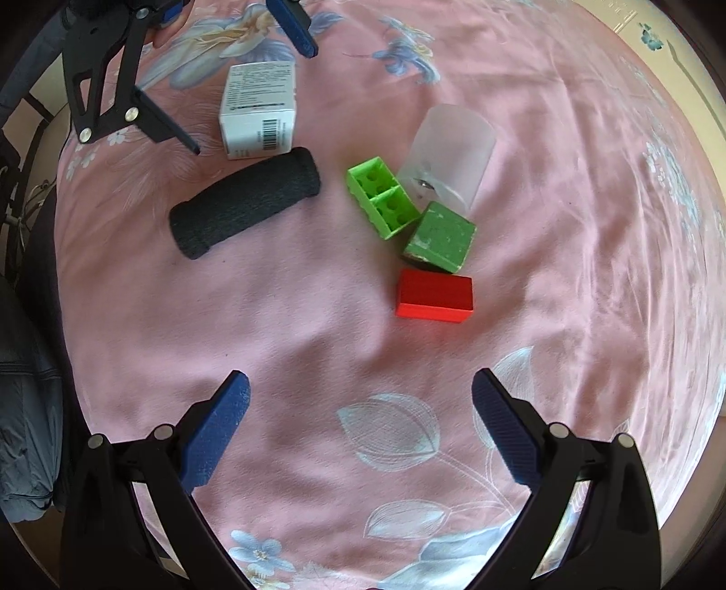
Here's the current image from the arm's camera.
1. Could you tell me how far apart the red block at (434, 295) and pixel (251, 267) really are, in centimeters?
approx. 10.3 centimeters
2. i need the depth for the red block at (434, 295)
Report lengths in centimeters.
approx. 14.1 centimeters
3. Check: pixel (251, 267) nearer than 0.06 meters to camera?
no
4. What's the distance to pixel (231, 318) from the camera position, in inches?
approx. 5.8 inches
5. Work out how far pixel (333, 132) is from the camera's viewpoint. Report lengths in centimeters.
approx. 16.5 centimeters
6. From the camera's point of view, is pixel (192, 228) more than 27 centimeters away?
no
